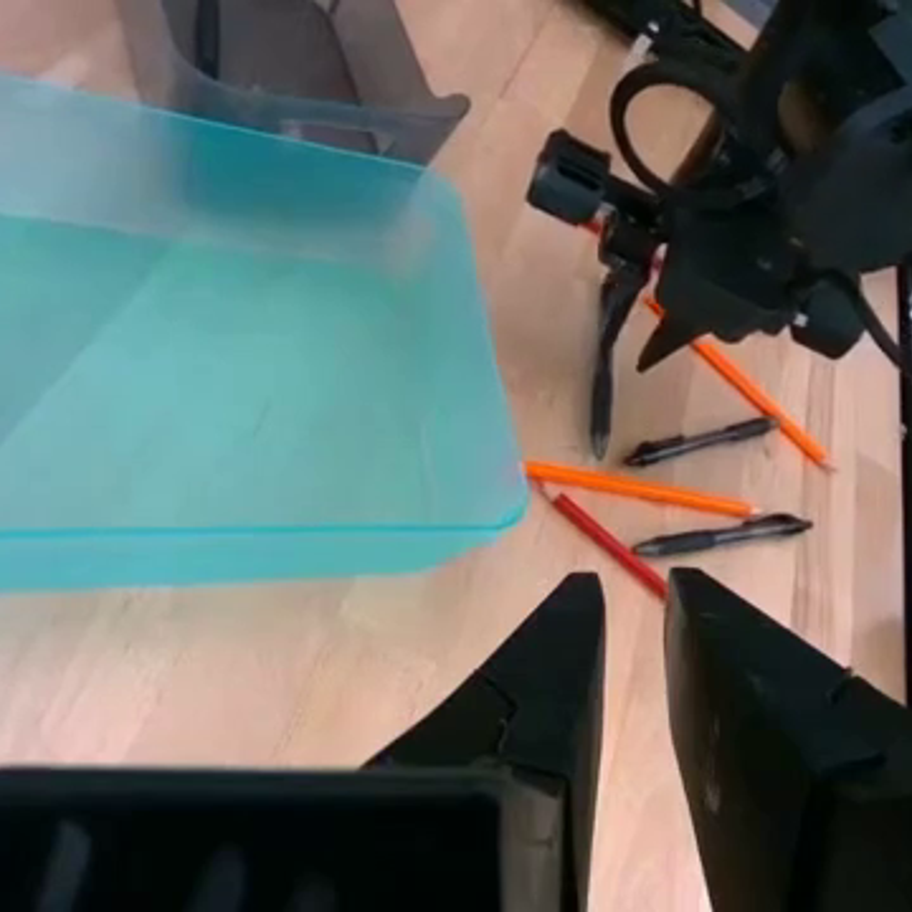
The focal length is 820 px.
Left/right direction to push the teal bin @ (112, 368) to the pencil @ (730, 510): right.
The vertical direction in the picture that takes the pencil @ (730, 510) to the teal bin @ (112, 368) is up.
